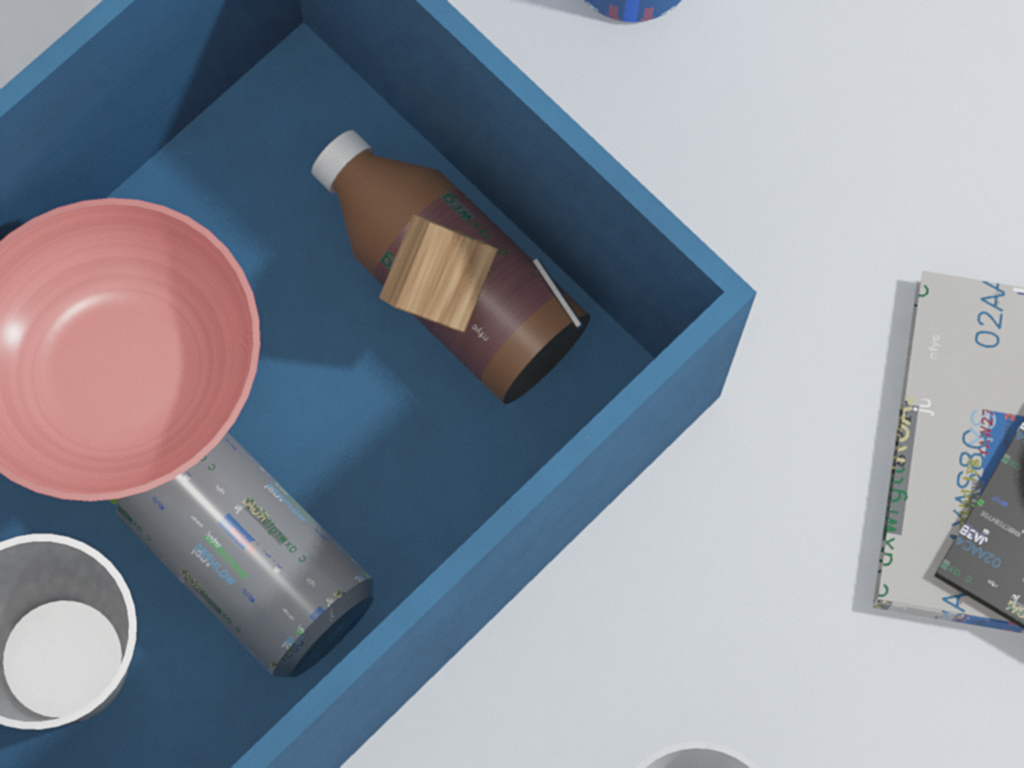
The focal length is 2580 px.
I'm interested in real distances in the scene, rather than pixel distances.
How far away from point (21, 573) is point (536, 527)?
249mm

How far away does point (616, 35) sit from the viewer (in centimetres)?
133.7

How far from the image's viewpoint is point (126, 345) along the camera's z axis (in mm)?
1218

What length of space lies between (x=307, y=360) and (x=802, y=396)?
0.25 metres

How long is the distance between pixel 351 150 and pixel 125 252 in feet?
0.41

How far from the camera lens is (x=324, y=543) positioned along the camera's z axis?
120.6 cm

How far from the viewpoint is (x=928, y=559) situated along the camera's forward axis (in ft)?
4.09

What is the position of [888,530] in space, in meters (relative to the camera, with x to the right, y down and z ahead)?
(0.182, 0.071, 1.251)

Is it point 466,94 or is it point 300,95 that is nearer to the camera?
point 466,94

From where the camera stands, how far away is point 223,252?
3.918ft

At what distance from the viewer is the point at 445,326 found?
4.078 ft

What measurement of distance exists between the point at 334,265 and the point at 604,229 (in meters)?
0.17

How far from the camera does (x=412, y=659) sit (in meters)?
1.15

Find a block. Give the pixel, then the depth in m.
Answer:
(438, 273), 1.208 m

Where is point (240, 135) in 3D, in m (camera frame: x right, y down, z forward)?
(-0.138, -0.127, 1.316)

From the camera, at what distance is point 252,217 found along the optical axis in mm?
1304

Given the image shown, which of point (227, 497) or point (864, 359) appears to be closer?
point (227, 497)

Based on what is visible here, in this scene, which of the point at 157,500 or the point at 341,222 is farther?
the point at 341,222
